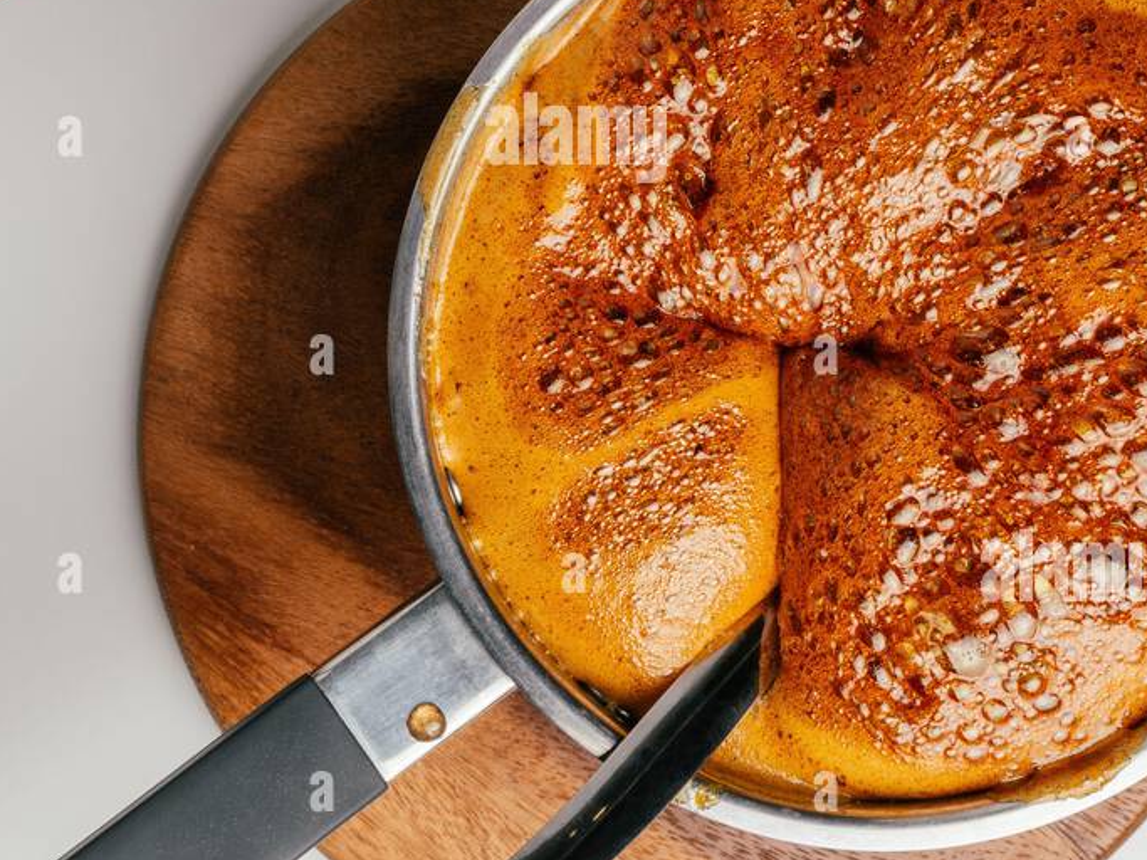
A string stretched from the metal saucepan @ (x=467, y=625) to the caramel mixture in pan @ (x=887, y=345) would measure 8.7 cm.
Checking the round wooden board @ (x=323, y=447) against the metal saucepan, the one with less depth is the metal saucepan.
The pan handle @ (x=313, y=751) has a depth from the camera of 36.3 cm.
